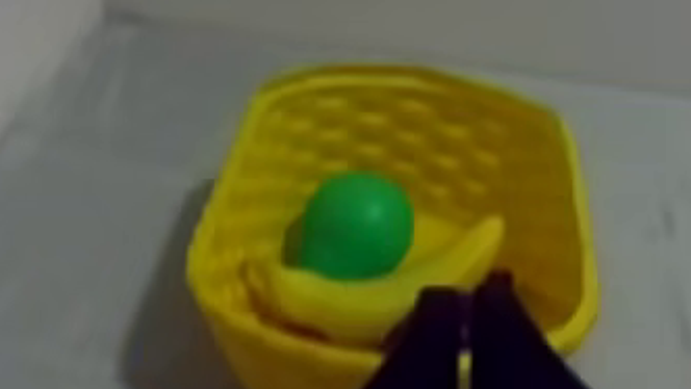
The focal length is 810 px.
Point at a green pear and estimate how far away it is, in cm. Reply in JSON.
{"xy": [350, 223], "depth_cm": 45.0}
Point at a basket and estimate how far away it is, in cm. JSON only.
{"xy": [519, 161], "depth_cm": 49.1}
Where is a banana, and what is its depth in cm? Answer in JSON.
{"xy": [371, 288], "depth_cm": 43.5}
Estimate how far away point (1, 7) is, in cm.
53.9
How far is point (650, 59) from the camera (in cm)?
72.1
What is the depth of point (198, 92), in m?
0.642
